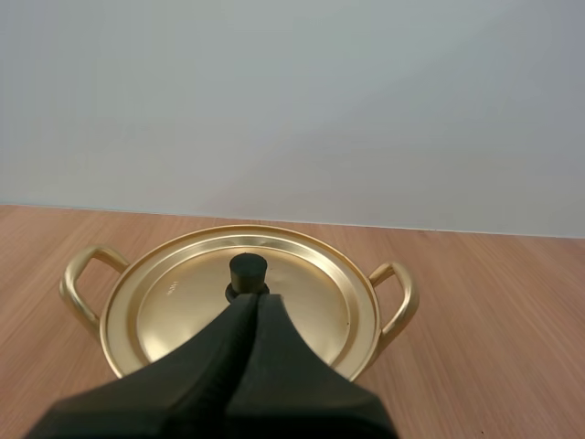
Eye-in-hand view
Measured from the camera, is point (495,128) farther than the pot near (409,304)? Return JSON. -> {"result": true}
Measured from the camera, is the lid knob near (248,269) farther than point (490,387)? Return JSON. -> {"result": false}
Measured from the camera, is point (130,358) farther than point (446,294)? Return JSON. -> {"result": false}
